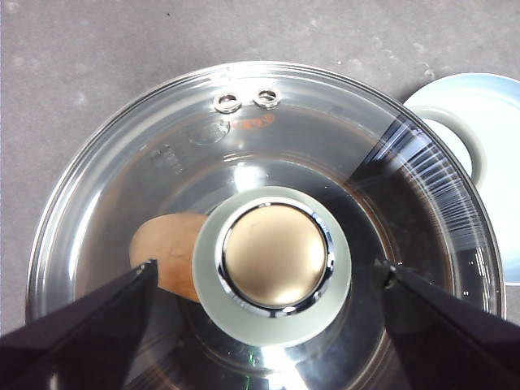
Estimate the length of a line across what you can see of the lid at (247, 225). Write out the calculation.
Real span: about 23.9 cm
Edges: (40, 225), (489, 225)
Apparent span = 489 - 40 = 449 px
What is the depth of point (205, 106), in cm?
22.7
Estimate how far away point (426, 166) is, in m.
0.213
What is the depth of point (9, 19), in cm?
39.4
